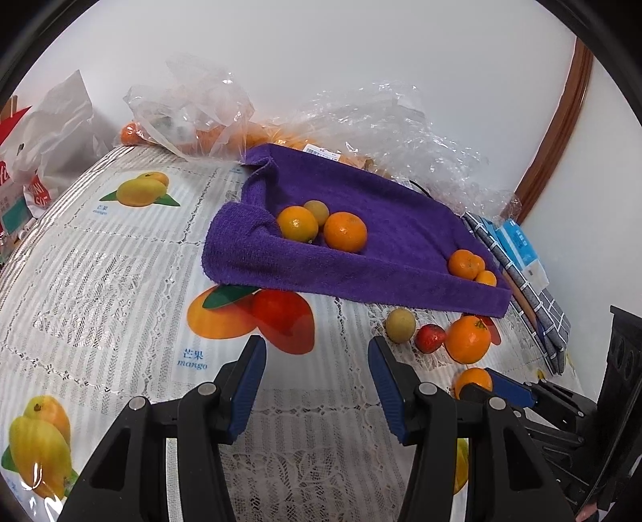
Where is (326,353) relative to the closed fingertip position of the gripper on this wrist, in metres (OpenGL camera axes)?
(0.006, -0.013, -0.021)

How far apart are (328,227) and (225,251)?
0.10m

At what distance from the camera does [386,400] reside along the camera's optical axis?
0.280 feet

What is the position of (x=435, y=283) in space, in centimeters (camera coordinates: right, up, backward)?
(10.4, -0.4, -20.0)

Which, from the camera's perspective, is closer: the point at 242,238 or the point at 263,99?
the point at 242,238

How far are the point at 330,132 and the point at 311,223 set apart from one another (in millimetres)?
283

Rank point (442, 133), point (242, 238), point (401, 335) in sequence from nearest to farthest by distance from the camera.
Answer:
point (242, 238) → point (401, 335) → point (442, 133)

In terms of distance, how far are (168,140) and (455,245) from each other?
0.44 meters

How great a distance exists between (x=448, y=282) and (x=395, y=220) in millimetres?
148

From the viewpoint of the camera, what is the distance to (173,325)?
126 mm

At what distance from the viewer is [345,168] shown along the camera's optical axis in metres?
0.32

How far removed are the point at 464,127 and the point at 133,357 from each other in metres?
0.67

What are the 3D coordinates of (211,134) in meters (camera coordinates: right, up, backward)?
(-0.117, 0.160, -0.222)

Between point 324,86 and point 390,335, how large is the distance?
42.7cm

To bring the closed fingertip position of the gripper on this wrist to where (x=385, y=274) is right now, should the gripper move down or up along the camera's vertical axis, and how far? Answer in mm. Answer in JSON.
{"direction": "up", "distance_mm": 38}

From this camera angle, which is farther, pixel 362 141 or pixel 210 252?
pixel 362 141

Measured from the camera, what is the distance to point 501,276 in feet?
0.92

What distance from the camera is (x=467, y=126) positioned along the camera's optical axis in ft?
1.36

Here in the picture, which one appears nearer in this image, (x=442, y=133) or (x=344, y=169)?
(x=344, y=169)

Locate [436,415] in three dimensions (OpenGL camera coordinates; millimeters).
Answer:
(37, -43, -62)

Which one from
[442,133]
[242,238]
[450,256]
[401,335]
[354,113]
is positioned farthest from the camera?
[442,133]

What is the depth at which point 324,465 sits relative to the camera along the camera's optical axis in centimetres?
10.1

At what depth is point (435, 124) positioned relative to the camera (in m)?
0.41

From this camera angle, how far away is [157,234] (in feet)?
0.54

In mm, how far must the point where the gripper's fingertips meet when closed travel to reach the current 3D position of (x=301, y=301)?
49

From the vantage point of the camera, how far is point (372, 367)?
11.0 cm

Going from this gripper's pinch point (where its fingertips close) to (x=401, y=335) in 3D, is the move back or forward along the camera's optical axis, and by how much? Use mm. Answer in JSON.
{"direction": "forward", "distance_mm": 38}
